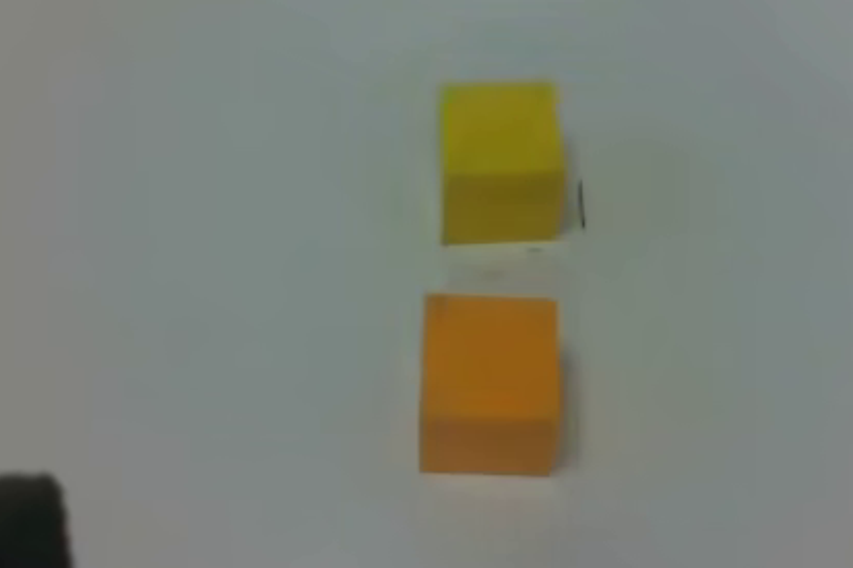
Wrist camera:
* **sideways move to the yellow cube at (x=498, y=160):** right 1.3 cm
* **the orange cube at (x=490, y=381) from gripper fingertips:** 23.7 cm
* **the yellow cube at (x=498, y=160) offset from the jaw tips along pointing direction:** 28.0 cm
